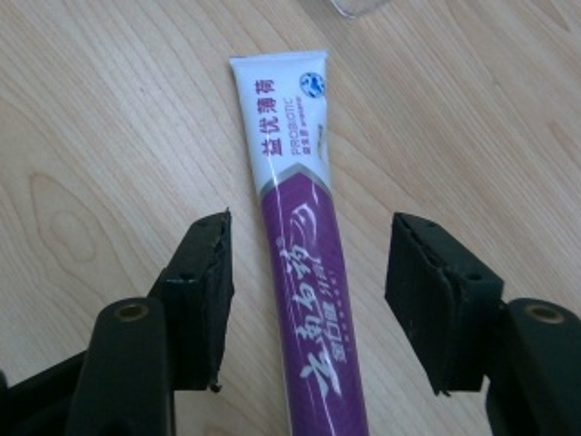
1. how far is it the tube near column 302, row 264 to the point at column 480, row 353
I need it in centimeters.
It comes to 8.6 cm.
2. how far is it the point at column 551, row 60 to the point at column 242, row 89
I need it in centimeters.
It comes to 17.6 cm.
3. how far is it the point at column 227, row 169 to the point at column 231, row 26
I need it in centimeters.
It comes to 7.5 cm.
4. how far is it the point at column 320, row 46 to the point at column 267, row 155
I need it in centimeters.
It comes to 7.5 cm.
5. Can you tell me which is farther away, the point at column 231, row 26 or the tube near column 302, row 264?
It's the point at column 231, row 26.
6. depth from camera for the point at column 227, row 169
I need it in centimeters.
17.6 cm or so.
